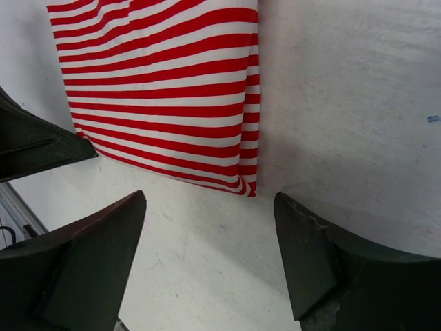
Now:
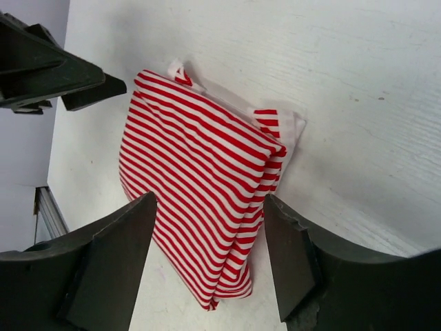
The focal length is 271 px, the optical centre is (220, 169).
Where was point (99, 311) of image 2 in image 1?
on the gripper
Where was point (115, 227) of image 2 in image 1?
on the gripper
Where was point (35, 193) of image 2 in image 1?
out of view
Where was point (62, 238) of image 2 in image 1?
on the gripper
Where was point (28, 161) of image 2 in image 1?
out of view
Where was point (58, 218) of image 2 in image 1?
[16, 198]
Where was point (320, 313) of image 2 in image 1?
on the gripper
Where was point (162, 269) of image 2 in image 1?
hidden
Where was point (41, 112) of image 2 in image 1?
out of view
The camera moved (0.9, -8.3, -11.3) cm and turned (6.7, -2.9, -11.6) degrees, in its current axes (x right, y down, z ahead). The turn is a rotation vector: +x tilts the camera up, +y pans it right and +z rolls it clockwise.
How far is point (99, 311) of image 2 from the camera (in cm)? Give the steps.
In image 1: it moves with the camera, so can't triangulate
Depth ≈ 8.1 cm
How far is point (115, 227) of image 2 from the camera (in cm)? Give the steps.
In image 1: it moves with the camera, so can't triangulate
Depth ≈ 9.3 cm
